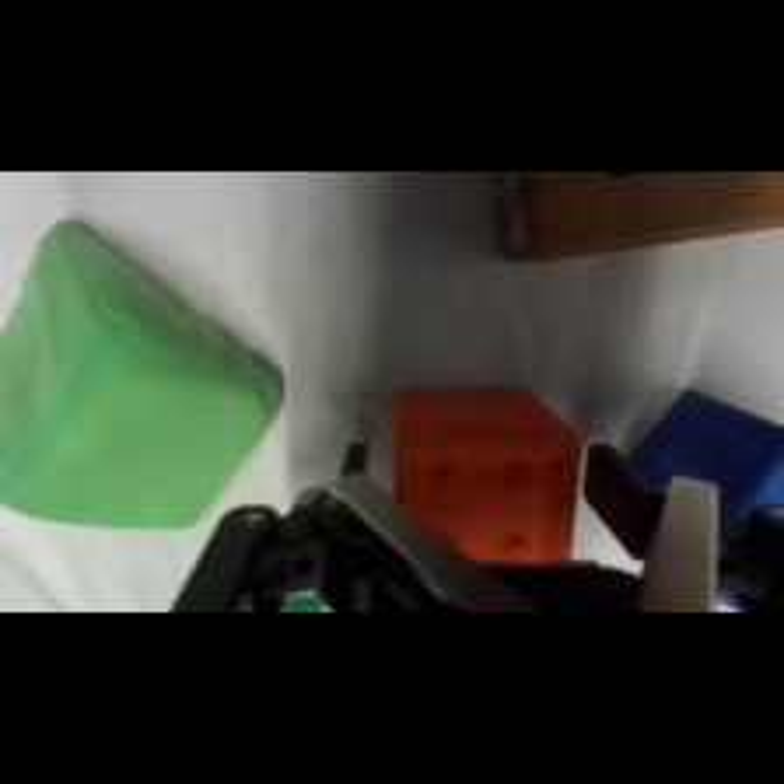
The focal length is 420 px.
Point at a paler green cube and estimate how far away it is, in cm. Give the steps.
Position in the image: (120, 407)
Edges: (23, 513), (177, 305)
Apparent size = sqrt((177 - 23)^2 + (513 - 305)^2) = 259 px
True size: about 8.3 cm
Distance from the camera = focal length * true size / apparent size = 420 * 8.3 / 259 = 13.5 cm
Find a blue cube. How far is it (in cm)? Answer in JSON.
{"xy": [705, 439], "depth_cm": 15.3}
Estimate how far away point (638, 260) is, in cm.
15.9
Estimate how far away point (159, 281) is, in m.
0.159
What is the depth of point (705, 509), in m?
0.098
